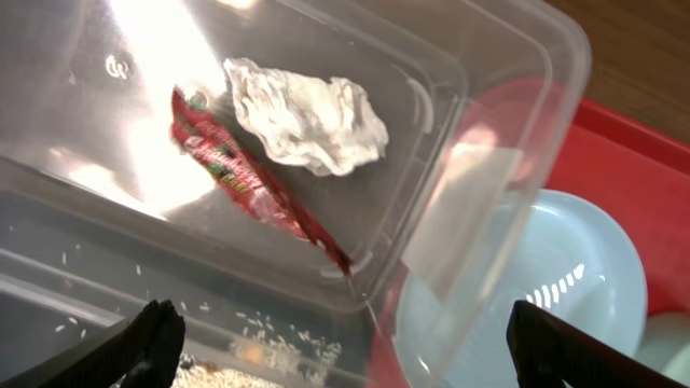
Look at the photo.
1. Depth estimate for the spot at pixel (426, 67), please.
Roughly 8.9 in.
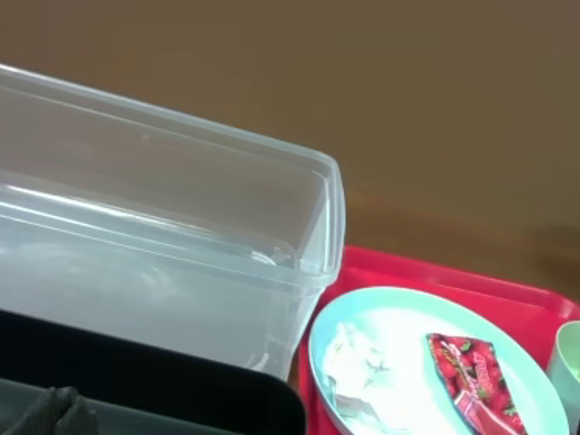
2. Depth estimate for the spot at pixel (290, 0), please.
Roughly 20.8 in.
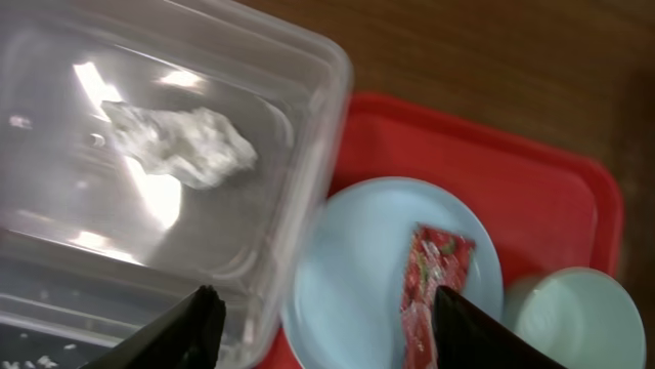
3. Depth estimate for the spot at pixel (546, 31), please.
Roughly 13.1 in.
